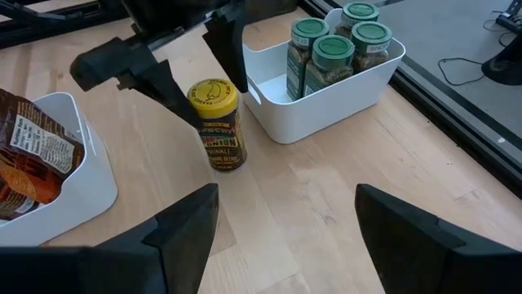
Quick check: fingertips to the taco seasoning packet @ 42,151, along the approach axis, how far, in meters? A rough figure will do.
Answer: Roughly 0.14 m
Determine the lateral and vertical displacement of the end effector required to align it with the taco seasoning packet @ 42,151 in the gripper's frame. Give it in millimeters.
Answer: Left: 223 mm, then down: 36 mm
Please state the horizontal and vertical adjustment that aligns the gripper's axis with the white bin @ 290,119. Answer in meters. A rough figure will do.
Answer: Right: 0.02 m, then down: 0.02 m
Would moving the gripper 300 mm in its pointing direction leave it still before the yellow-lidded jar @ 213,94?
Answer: No
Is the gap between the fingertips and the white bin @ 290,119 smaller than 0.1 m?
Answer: No
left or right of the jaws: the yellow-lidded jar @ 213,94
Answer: Left
